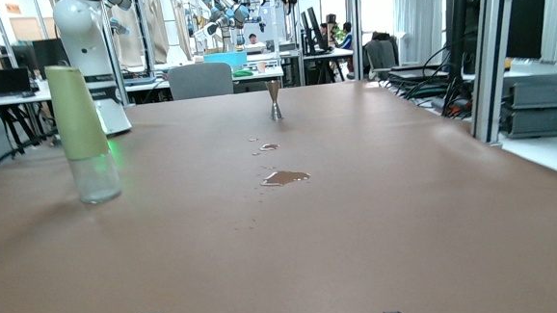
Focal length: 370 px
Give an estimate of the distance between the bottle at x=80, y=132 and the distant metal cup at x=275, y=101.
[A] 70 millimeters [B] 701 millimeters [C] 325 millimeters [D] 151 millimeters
B
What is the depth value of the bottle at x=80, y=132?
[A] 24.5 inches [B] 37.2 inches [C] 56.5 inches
A
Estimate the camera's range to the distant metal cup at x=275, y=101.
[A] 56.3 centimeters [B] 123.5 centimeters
B
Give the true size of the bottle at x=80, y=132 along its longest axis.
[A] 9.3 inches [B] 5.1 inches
A
